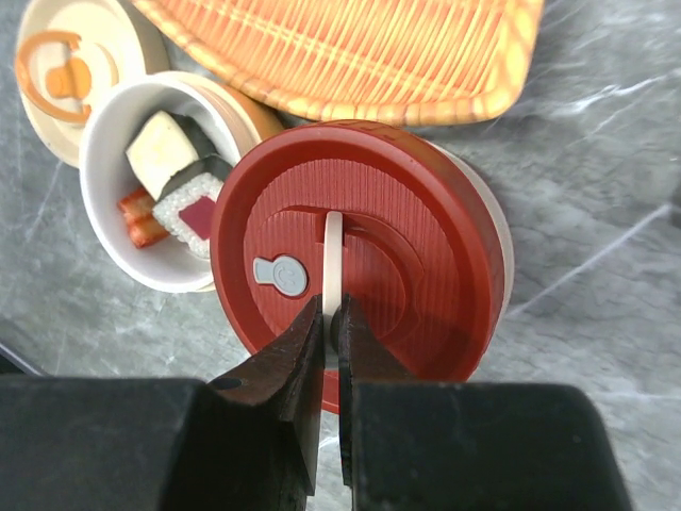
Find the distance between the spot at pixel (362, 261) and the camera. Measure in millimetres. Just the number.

149

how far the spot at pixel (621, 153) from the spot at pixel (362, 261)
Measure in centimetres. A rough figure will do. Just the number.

13

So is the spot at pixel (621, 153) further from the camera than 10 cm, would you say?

yes

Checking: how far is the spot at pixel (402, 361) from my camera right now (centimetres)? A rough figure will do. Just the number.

16

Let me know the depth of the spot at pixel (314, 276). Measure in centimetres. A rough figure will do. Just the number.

16

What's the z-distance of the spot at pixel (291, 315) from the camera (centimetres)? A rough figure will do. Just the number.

17

